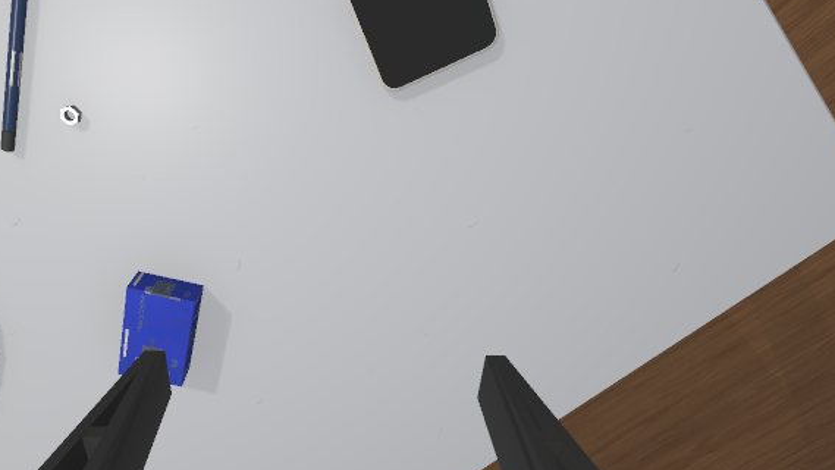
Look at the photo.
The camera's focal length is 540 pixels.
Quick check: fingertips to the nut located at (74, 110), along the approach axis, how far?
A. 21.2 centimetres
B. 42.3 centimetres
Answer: A
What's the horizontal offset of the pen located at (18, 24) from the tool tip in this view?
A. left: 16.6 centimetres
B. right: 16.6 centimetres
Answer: A
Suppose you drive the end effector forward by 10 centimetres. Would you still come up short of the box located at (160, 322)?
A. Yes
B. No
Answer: A
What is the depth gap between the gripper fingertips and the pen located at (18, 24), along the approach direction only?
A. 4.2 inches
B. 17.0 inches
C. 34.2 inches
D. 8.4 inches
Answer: D
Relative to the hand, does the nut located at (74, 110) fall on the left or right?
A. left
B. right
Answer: A
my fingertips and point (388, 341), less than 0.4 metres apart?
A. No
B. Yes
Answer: B
